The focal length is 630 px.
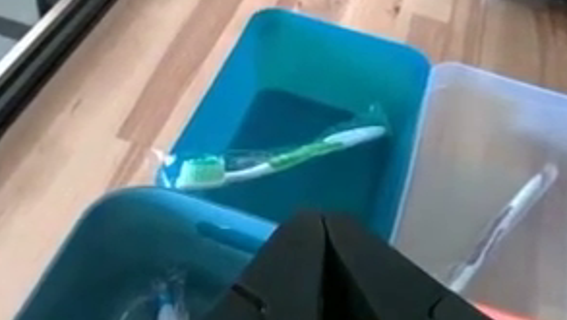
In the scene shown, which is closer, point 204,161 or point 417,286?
point 417,286

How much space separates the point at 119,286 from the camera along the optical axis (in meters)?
0.33

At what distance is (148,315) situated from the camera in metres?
0.34

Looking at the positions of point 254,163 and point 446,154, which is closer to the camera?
point 254,163

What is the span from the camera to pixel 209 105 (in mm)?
397

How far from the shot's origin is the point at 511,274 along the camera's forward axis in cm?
39.9

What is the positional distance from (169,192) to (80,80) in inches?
7.62

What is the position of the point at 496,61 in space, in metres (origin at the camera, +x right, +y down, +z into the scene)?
(0.181, -0.085, 0.538)

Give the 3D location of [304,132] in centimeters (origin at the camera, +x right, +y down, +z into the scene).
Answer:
(1.5, -2.0, 45.5)

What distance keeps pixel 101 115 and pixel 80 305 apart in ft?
0.56

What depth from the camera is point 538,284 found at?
39.8 centimetres

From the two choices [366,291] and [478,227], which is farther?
[478,227]

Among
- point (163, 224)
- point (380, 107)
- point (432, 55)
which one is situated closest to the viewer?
point (163, 224)

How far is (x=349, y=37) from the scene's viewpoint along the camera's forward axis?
1.433ft

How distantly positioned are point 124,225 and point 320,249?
0.24m

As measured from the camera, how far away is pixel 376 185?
1.393ft

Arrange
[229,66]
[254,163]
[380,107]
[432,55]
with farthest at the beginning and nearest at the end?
[432,55]
[380,107]
[229,66]
[254,163]

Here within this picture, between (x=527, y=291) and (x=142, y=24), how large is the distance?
0.35 meters

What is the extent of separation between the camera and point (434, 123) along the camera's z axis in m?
0.45

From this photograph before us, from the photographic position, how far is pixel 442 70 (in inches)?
16.50

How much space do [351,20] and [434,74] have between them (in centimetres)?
15.3

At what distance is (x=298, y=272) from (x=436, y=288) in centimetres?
1.7

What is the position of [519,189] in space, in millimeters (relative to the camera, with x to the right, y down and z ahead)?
(165, 20, 445)
